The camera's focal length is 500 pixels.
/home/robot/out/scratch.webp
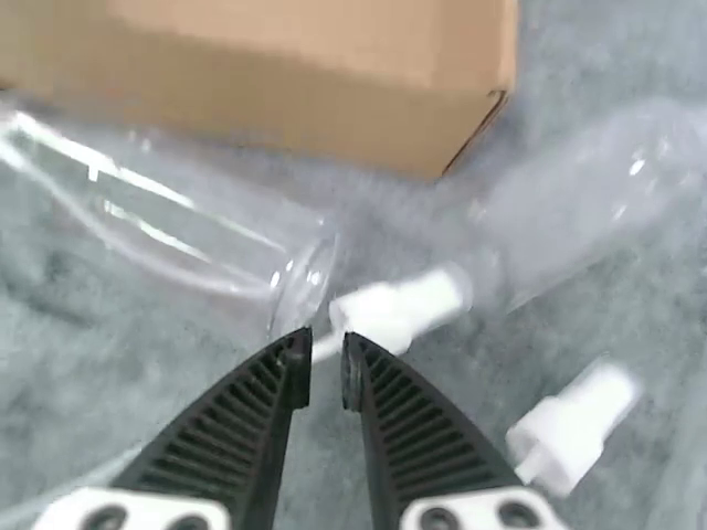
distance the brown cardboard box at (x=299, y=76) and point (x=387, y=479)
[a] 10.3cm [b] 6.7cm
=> [a] 10.3cm
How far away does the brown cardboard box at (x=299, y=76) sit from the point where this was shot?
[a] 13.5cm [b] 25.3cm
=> [a] 13.5cm
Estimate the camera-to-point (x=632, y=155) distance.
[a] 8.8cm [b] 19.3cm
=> [b] 19.3cm
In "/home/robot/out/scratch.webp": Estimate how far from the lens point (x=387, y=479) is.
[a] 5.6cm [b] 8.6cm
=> [b] 8.6cm
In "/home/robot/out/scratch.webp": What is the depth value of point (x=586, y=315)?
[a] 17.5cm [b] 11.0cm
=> [a] 17.5cm
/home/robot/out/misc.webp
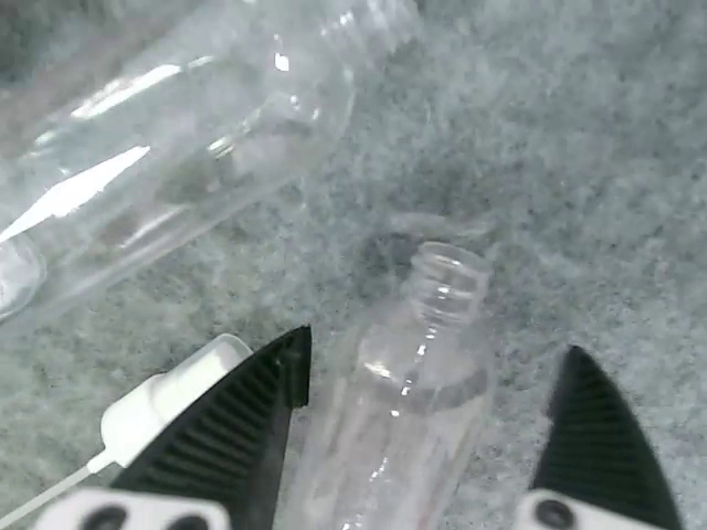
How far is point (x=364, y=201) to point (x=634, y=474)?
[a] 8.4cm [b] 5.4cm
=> [a] 8.4cm
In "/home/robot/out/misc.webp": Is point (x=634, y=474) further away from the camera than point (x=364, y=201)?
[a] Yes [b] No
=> [b] No
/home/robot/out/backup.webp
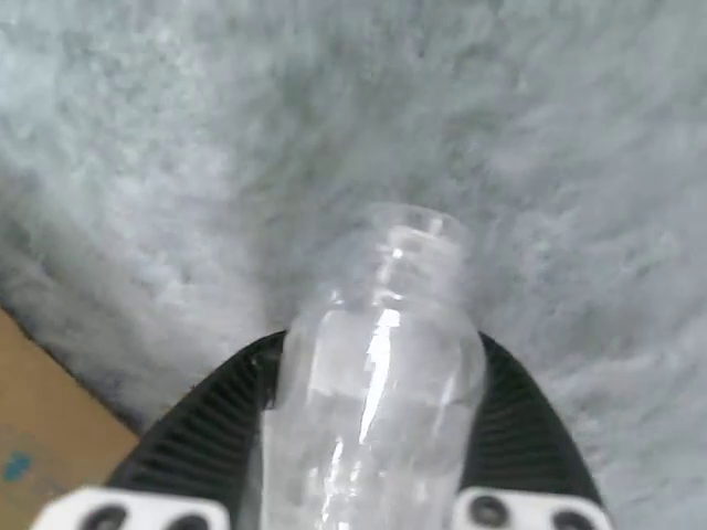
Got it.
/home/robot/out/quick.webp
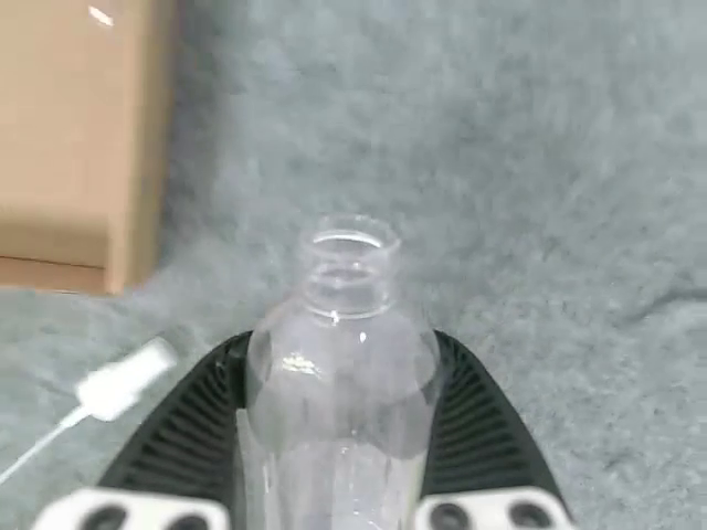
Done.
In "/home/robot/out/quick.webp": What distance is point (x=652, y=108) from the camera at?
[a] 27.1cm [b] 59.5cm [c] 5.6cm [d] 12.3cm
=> [a] 27.1cm
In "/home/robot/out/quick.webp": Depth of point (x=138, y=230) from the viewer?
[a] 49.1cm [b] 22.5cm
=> [b] 22.5cm
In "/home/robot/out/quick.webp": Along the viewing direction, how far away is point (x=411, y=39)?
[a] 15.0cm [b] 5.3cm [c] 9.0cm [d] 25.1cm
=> [d] 25.1cm
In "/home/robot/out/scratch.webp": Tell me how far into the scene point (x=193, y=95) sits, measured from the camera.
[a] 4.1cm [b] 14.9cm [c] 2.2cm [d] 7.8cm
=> [b] 14.9cm
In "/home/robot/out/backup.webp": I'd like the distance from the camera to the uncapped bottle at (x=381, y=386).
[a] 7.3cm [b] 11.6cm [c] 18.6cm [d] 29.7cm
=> [b] 11.6cm
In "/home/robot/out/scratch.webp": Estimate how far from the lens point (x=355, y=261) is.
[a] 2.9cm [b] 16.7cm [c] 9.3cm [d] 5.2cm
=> [b] 16.7cm
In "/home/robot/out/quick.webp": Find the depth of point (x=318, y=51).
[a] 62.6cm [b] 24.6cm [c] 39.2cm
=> [b] 24.6cm
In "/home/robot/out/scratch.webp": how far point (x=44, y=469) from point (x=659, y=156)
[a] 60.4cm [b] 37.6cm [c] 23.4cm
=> [c] 23.4cm
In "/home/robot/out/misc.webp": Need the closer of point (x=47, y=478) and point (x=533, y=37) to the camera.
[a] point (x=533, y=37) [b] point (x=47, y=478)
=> [a] point (x=533, y=37)
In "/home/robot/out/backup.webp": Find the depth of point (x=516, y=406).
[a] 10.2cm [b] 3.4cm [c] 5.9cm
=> [a] 10.2cm
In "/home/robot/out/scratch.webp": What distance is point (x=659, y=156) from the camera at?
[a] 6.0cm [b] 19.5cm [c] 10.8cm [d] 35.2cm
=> [b] 19.5cm
